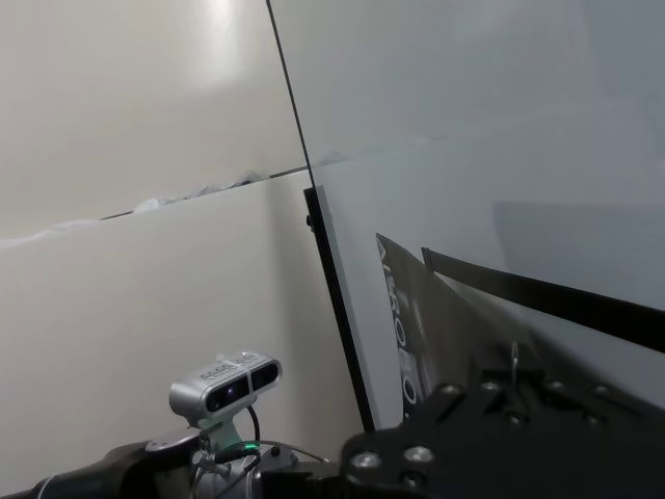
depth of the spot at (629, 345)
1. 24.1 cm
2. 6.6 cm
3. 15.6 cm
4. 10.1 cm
1
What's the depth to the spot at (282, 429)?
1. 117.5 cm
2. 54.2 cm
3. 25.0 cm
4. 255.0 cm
1
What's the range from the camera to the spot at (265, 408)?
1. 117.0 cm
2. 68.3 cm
1
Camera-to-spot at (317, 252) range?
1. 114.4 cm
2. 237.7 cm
1
